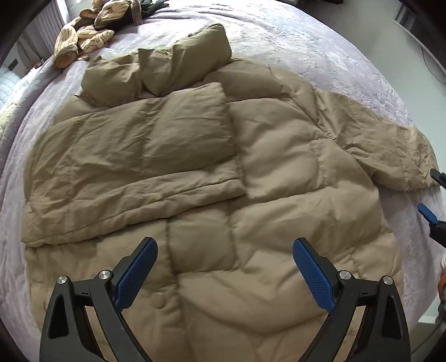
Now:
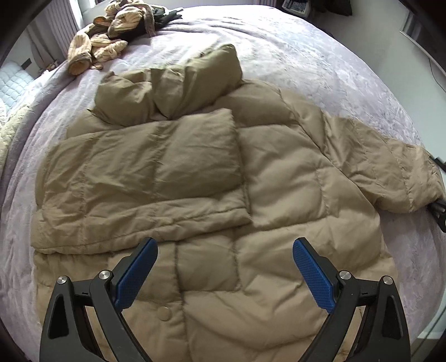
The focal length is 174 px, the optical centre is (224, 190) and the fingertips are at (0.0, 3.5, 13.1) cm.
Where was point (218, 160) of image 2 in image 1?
[209, 130]
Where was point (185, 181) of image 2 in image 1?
[175, 155]
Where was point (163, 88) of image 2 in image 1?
[151, 67]
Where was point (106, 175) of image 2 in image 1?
[93, 154]
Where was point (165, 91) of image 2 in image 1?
[153, 70]
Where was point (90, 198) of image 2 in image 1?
[77, 180]
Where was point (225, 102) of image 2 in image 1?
[215, 77]
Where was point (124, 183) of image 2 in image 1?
[112, 162]
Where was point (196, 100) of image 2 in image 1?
[185, 76]
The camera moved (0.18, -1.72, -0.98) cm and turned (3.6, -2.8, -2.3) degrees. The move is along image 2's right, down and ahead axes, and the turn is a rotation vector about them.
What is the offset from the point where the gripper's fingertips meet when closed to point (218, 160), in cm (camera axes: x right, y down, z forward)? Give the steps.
In image 1: (209, 130)
Lens distortion: too large to triangulate
Depth by eye ≈ 17.6 cm
Right of the camera = (x − centre x) × depth ÷ focal length = (218 − 224) × 17.6 ÷ 174 = -0.6 cm
Down from the camera = (y − centre y) × depth ÷ focal length = (160 − 190) × 17.6 ÷ 174 = -3.0 cm
From the fingertips = (right, down, depth) − fingertips = (-0.6, -3.0, 17.6) − (0.0, 3.5, 13.1) = (-0.6, -6.5, 4.5) cm
Would closing now pinch that exact spot? no
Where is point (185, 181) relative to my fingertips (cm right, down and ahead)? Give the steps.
In image 1: (175, 155)
Lens distortion: too large to triangulate
Depth by eye ≈ 17.7 cm
Right of the camera = (x − centre x) × depth ÷ focal length = (185 − 224) × 17.7 ÷ 174 = -4.0 cm
Down from the camera = (y − centre y) × depth ÷ focal length = (181 − 190) × 17.7 ÷ 174 = -0.9 cm
From the fingertips = (right, down, depth) − fingertips = (-4.0, -0.9, 17.7) − (0.0, 3.5, 13.1) = (-4.0, -4.4, 4.6) cm
Would closing now pinch that exact spot? no
